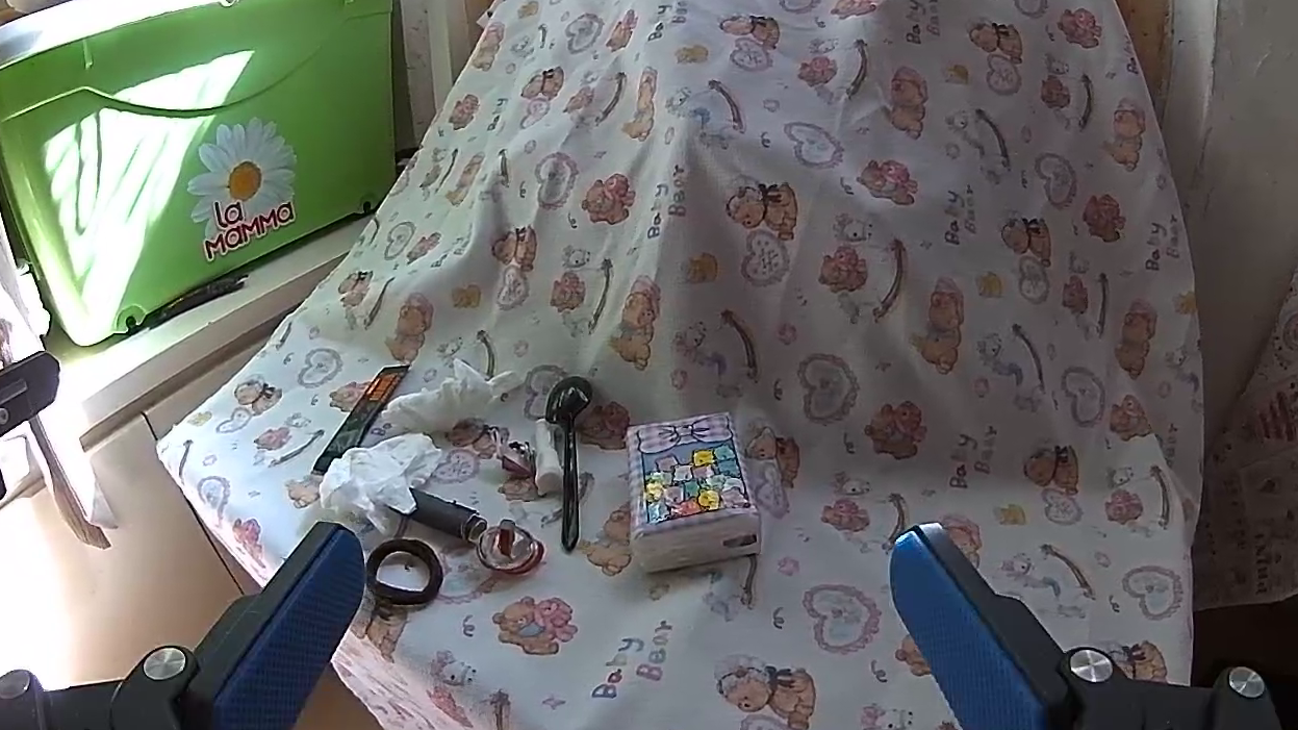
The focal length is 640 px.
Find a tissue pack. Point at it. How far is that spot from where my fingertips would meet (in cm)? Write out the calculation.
Where the fingertips would meet: at (634, 519), depth: about 12.9 cm
Tissue pack: at (695, 508), depth: about 25.8 cm
Ahead = object depth - fingertip depth = 25.8 - 12.9 = 12.9 cm
Right of the fingertips: about 2.7 cm
Down from the fingertips: about 3.2 cm
Straight-line distance = sqrt(ahead^2 + right^2 + down^2) = sqrt(12.9^2 + 2.7^2 + 3.2^2) = 13.6 cm
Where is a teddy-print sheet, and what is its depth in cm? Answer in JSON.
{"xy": [794, 137], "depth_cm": 32.1}
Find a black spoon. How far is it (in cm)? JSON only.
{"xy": [575, 391], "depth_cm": 35.7}
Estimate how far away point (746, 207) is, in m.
0.326
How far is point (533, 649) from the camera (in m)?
0.233
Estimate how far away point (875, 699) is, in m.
0.203
